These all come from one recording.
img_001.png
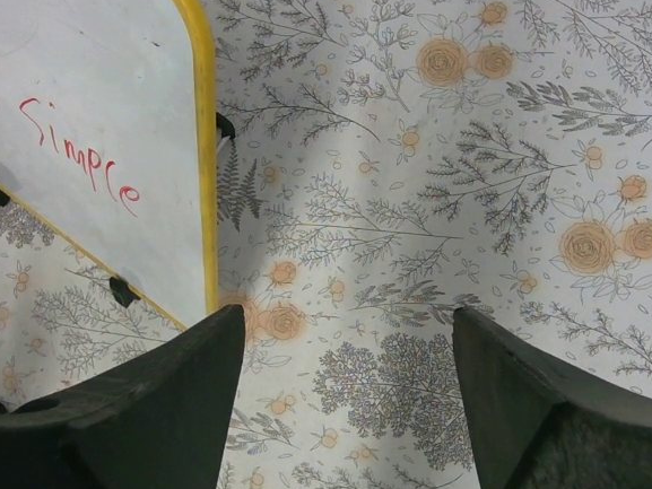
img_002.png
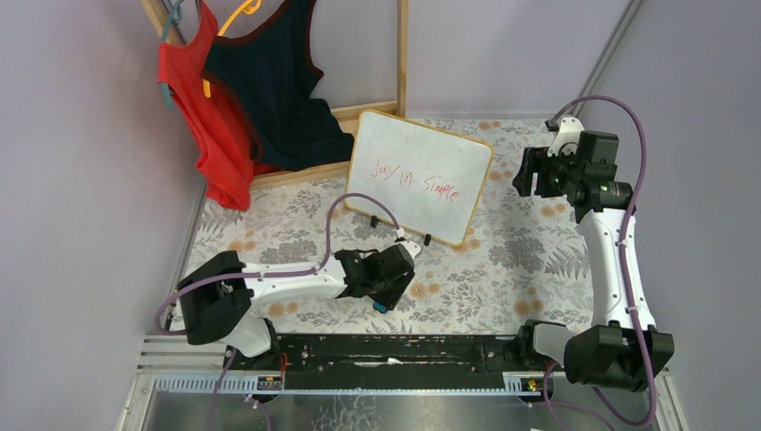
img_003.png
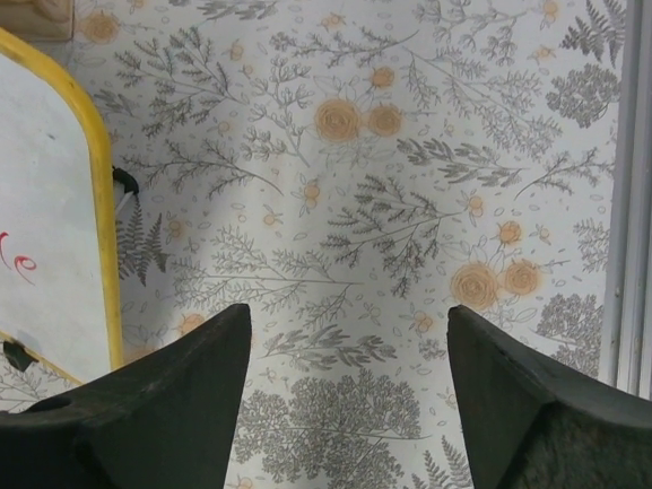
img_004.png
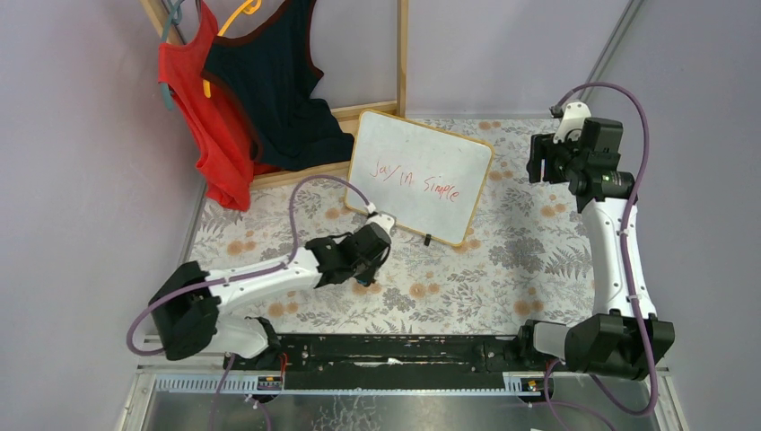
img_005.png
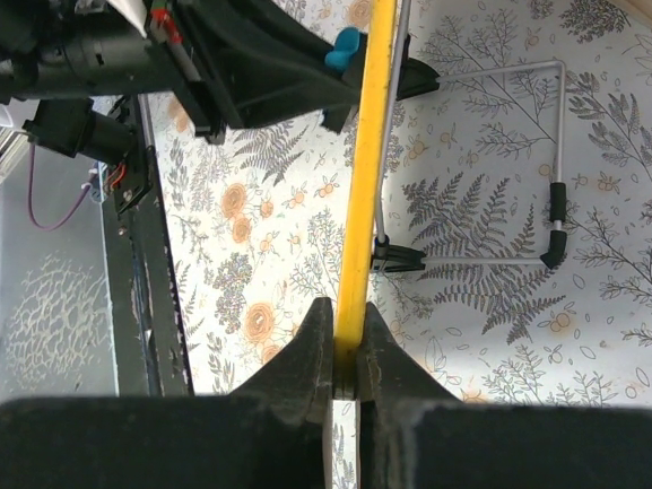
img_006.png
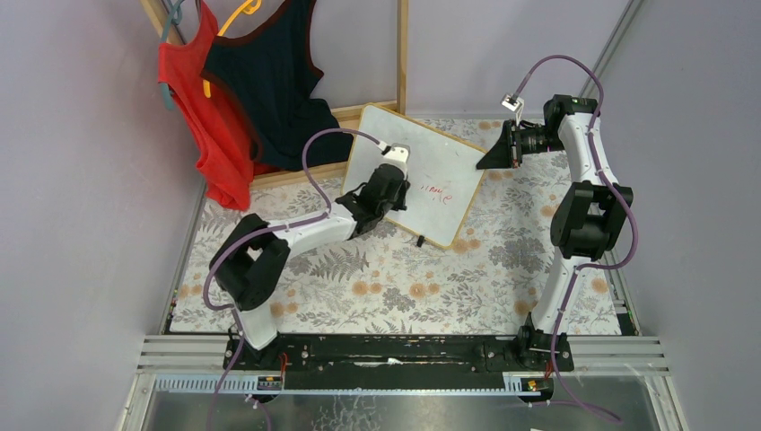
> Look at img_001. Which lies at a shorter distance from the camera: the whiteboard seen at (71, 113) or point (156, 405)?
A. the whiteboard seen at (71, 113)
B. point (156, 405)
B
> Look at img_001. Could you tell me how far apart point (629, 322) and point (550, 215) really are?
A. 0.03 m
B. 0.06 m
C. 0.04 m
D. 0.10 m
D
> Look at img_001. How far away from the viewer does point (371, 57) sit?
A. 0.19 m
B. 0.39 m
B
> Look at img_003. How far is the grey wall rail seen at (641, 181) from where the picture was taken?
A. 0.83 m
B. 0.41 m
B
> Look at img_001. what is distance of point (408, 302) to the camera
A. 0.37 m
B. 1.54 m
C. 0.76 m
A
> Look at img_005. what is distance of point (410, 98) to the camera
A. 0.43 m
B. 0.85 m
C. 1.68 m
A
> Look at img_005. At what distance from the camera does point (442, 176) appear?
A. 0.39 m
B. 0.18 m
A
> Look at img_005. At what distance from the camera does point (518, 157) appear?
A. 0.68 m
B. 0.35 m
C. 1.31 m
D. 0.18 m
B
